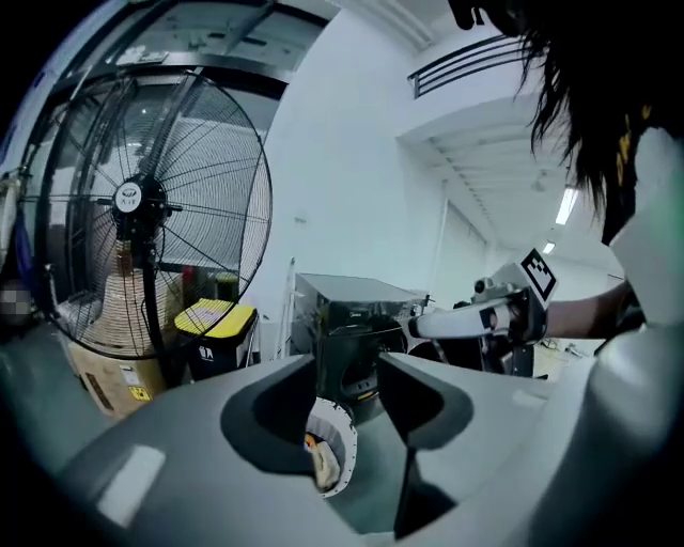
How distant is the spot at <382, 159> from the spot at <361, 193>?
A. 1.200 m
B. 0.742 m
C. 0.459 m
C.
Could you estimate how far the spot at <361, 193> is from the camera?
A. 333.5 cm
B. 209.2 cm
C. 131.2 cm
C.
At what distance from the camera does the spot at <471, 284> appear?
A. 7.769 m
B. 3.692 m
B.
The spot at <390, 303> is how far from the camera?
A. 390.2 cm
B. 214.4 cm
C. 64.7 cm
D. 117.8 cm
C.
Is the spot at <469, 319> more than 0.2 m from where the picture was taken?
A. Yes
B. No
B.
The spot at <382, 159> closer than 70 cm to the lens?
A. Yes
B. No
B.
